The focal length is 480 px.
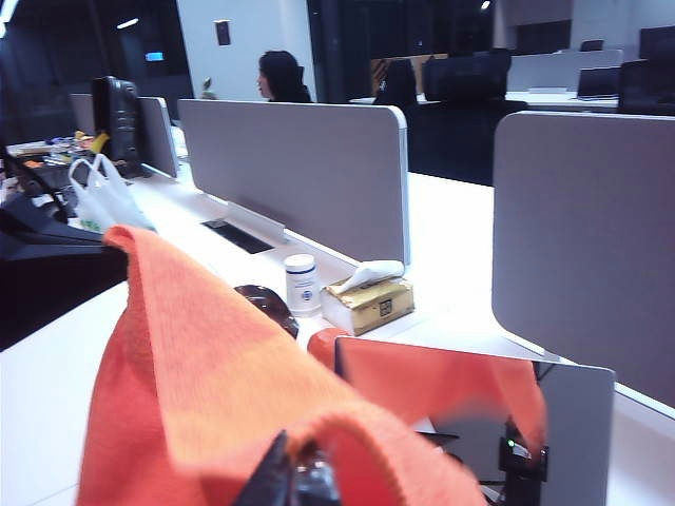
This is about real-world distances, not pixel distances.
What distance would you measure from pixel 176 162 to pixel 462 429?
194.4cm

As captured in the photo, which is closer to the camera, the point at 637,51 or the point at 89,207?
the point at 89,207

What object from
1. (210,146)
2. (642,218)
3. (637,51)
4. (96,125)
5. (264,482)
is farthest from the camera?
(637,51)

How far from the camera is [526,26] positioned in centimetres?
521.0

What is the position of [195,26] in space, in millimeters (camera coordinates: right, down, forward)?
(-1374, -2085, 4474)

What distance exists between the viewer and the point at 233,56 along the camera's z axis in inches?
182.51

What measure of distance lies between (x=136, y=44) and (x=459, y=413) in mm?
5191

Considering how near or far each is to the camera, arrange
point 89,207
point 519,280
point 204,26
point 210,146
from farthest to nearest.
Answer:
point 204,26 → point 210,146 → point 89,207 → point 519,280

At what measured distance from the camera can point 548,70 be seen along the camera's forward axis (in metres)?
4.382

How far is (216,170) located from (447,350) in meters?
1.379

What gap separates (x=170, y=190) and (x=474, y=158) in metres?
1.214

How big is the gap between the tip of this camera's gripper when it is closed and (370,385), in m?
0.279

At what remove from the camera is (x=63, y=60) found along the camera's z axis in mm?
4426

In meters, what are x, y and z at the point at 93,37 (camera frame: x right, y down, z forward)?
(-2.320, -1.984, 4.461)

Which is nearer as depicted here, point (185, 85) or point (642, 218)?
point (642, 218)

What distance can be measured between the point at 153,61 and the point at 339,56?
1.842 meters

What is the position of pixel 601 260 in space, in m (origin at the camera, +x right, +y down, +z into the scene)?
(0.304, 0.011, 0.568)

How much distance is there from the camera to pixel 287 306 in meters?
0.872

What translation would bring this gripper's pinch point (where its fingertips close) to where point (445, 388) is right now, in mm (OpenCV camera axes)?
(82, 61, 249)

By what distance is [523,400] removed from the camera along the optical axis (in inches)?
12.84

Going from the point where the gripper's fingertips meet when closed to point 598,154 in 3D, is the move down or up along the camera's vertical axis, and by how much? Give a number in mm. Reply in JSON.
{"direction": "up", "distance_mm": 145}

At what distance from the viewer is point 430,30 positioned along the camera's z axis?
5204mm

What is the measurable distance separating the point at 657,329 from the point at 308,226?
2.554ft

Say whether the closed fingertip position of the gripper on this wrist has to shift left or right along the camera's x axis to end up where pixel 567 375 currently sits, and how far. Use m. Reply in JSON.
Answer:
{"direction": "right", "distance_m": 0.157}

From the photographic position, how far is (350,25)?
16.231ft

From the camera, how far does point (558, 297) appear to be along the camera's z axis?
24.90 inches
